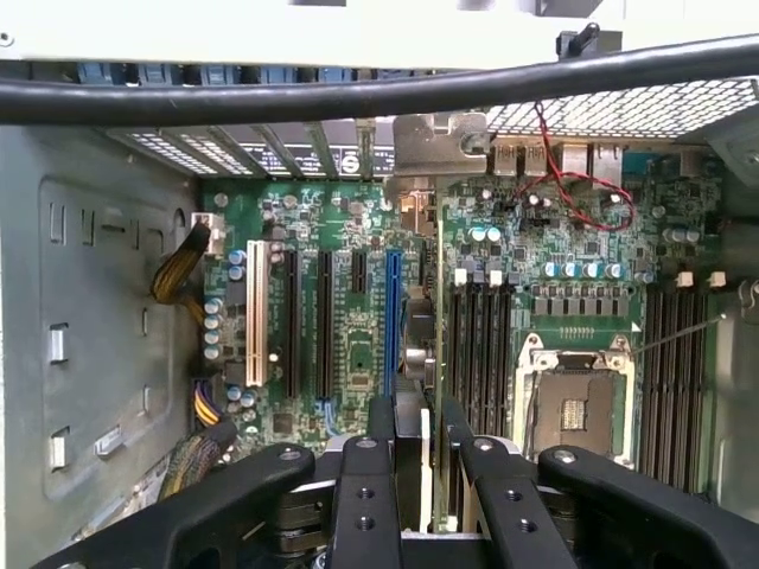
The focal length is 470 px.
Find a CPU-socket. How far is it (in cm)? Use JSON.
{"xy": [574, 404], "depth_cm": 29.1}
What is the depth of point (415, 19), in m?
0.131
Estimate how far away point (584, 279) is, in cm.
28.9
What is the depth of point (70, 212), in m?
0.169
